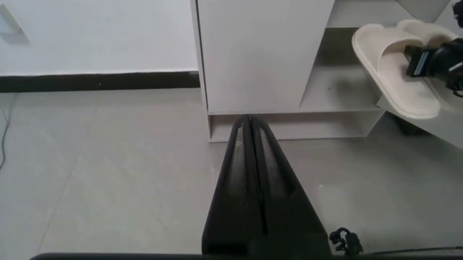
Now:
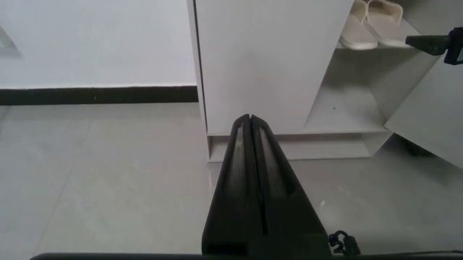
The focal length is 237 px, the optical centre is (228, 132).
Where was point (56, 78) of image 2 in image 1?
[61, 65]
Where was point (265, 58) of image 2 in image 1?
[261, 36]
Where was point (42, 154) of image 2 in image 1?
[50, 137]
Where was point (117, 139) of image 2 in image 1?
[122, 122]
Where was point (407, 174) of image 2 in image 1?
[399, 152]
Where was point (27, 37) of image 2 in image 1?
[34, 24]
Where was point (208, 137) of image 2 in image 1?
[209, 116]
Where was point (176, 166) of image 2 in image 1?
[178, 147]
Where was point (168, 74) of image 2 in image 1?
[170, 59]
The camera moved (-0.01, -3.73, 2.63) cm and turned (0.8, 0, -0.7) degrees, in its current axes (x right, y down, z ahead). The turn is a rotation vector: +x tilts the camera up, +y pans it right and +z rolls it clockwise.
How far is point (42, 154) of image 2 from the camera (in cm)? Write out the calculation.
Match in image 1: (50, 137)
Lens distortion: small
With the camera's turn undone = (50, 137) rotated by (-0.8, 0, 0.7) degrees = (50, 138)
Disparity in y = 138 - 154 = -16 px
Pixels from centre = 138 - 132 = 6 px
Depth = (focal length · move down - pixels from centre · move ahead) / disparity = (237 · (-3.73) - 6 · 2.63) / (-16) = (-884.01 - 15.78) / (-16) = -899.79 / (-16) = 56.2 cm
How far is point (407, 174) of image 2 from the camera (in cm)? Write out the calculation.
Match in image 1: (399, 152)
Lens distortion: small
With the camera's turn undone = (399, 152) rotated by (-0.8, 0, 0.7) degrees = (399, 157)
Disparity in y = 157 - 174 = -17 px
Pixels from centre = 157 - 132 = 25 px
Depth = (focal length · move down - pixels from centre · move ahead) / disparity = (237 · (-3.73) - 25 · 2.63) / (-17) = (-884.01 - 65.75) / (-17) = -949.76 / (-17) = 55.9 cm
